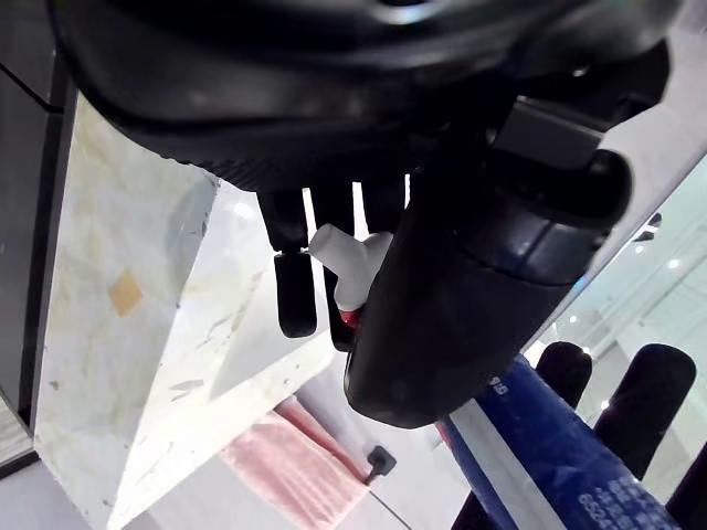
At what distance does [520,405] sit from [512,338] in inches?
1.37

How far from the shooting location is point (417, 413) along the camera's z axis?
0.080 m

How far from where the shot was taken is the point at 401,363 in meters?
0.071

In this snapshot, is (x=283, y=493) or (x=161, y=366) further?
(x=283, y=493)

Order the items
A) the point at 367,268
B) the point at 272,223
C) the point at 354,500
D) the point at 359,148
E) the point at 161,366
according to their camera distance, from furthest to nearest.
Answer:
the point at 354,500 → the point at 161,366 → the point at 272,223 → the point at 367,268 → the point at 359,148

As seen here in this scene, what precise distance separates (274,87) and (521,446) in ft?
0.305

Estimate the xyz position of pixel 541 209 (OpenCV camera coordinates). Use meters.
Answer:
(0.024, -0.010, 0.046)

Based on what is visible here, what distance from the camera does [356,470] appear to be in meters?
0.806

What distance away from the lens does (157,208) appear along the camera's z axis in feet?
0.681

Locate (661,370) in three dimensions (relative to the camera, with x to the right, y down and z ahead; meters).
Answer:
(0.110, 0.035, 0.126)

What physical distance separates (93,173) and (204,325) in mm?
133

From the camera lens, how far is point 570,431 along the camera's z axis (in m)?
0.083

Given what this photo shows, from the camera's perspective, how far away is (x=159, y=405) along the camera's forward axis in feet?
1.008

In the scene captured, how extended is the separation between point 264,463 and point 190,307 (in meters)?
0.787

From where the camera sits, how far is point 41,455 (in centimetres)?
36.1

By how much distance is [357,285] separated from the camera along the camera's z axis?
0.357 feet

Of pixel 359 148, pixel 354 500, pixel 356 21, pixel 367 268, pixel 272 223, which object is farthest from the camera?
pixel 354 500

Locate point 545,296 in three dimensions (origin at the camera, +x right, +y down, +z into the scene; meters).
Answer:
(0.029, 0.003, 0.055)

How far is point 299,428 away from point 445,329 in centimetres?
85.4

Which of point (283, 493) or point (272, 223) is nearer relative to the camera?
point (272, 223)

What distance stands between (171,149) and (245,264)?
0.225 metres

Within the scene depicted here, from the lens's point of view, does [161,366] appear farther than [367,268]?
Yes

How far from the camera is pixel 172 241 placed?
216mm
